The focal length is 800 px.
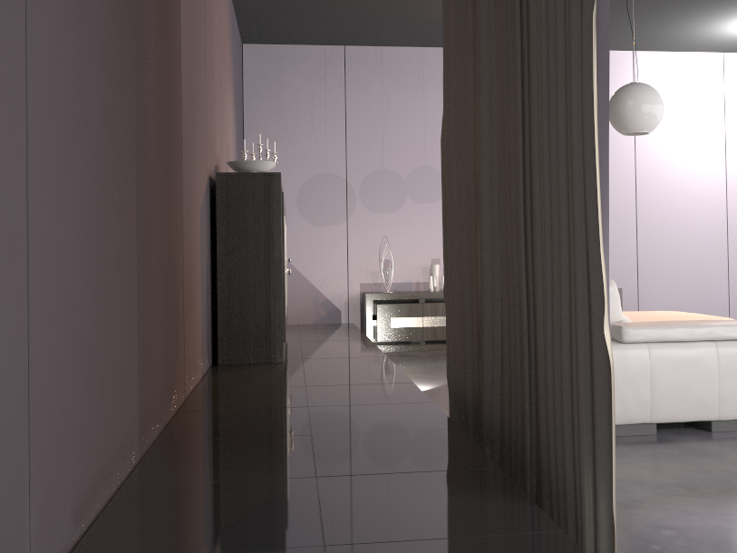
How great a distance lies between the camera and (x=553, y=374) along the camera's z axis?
2151mm

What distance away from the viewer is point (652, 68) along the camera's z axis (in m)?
8.20

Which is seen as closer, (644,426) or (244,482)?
(244,482)

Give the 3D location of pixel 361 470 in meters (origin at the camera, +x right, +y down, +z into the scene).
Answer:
(-0.02, 0.53, 2.20)

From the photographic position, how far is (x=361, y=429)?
2.74m

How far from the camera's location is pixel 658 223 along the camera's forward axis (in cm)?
825

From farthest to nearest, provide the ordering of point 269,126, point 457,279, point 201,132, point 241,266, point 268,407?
point 269,126 > point 241,266 > point 201,132 > point 457,279 > point 268,407

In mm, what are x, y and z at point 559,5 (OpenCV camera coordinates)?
(499, -706, 2058)

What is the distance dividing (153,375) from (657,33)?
6548 millimetres

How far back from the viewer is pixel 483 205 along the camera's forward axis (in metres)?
2.92

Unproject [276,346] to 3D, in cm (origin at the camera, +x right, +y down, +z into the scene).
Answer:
(-51, 39, 456)

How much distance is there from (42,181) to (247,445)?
1.29 m

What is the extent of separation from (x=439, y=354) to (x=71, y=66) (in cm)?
595

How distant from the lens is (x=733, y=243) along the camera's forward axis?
27.3 feet

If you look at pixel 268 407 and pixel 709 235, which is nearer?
pixel 268 407

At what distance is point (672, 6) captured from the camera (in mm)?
6723

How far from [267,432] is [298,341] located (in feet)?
10.0

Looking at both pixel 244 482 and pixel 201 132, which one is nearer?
pixel 244 482

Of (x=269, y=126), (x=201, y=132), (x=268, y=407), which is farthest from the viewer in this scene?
(x=269, y=126)

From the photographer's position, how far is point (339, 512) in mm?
1846

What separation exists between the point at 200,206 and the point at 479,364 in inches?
68.7

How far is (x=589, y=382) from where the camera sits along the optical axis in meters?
1.94

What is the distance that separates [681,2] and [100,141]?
6.04 metres
